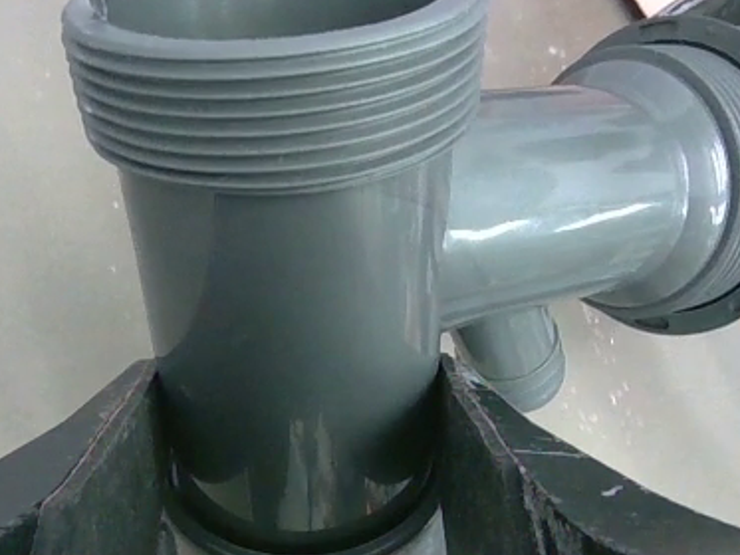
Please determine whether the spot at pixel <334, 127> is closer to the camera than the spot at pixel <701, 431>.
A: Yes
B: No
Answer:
A: Yes
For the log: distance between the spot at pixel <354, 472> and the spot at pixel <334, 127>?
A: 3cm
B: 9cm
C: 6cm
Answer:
C: 6cm
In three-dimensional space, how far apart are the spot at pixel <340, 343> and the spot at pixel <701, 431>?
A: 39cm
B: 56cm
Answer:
A: 39cm
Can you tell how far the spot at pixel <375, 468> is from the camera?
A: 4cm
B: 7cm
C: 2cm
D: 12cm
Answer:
D: 12cm
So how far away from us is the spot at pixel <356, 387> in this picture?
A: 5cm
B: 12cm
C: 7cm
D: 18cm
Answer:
B: 12cm
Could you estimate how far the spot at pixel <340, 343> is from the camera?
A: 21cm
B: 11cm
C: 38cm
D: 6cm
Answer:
B: 11cm
